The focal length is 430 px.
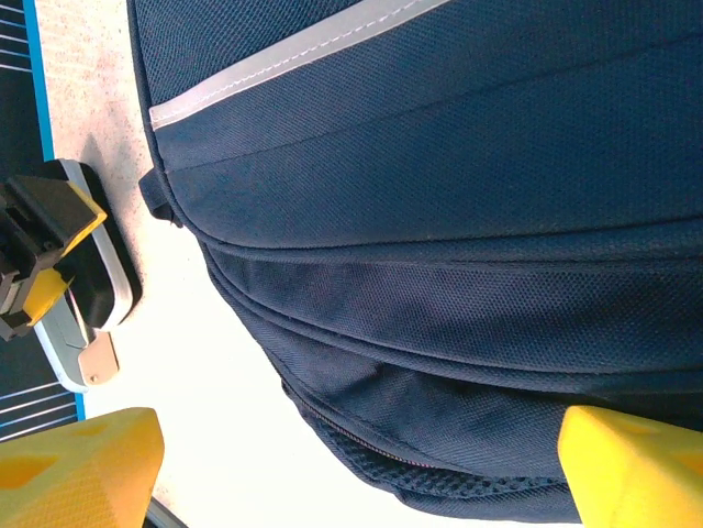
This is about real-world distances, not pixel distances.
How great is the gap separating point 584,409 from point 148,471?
0.090 metres

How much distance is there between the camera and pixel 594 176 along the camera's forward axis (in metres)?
0.082

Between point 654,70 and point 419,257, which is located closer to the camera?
point 654,70

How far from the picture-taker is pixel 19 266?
28.4 centimetres

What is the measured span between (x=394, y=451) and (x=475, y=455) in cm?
3.2

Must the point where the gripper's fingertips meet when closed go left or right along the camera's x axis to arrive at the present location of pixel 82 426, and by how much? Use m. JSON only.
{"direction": "left", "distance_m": 0.053}

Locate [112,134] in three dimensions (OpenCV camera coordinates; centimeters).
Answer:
(-23.0, -12.8, 40.8)

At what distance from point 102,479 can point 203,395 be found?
0.296 meters

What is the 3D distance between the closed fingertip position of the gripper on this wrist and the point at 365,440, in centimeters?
6.4

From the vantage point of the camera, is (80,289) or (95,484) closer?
(95,484)

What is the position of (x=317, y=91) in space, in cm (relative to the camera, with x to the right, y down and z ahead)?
(-1.0, -5.0, 12.2)

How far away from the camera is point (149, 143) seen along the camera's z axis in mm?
188

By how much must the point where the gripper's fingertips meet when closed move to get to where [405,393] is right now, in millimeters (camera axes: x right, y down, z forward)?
(15, 4, 42)

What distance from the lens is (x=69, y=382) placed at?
0.442m

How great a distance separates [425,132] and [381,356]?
0.067 meters

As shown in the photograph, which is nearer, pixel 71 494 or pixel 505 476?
pixel 71 494

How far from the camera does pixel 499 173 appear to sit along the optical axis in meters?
0.094

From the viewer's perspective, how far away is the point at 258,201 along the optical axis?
0.149 m

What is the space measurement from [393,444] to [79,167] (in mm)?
437

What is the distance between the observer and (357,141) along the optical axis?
117 mm

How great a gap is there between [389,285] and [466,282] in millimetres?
25

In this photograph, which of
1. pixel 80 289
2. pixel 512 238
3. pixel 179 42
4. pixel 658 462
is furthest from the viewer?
pixel 80 289

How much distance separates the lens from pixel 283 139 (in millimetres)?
135

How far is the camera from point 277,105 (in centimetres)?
13.3

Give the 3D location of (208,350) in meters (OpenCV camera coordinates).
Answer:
(-0.114, 0.065, 0.338)

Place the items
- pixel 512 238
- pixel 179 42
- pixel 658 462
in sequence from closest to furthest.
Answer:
pixel 658 462 < pixel 512 238 < pixel 179 42

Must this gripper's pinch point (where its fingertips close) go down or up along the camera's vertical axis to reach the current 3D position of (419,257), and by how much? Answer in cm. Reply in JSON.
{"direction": "up", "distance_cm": 3.7}
